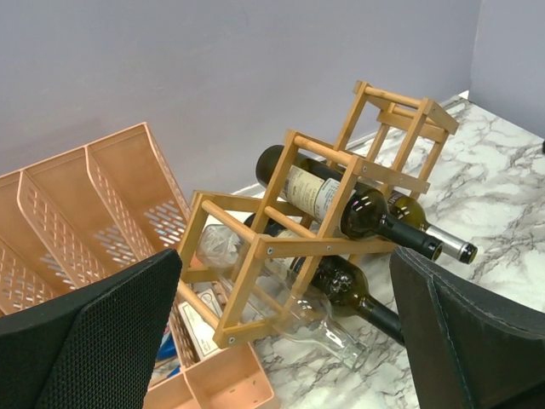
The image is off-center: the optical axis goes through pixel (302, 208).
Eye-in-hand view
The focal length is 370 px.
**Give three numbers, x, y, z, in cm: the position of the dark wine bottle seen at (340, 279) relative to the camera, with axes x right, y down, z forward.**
(4.8, 8.9, 47.3)

